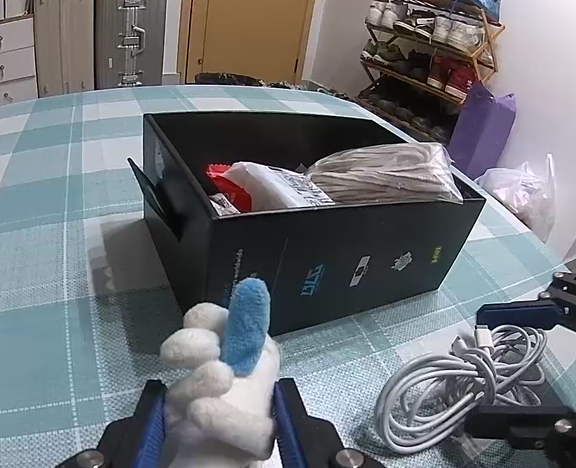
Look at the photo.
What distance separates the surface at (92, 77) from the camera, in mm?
1547 millimetres
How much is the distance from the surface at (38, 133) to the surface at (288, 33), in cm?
252.4 centimetres
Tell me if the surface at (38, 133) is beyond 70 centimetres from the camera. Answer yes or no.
no
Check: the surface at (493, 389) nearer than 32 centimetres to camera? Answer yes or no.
yes
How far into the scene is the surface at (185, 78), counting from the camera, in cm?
228.8 centimetres
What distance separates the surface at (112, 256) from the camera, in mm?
197 millimetres
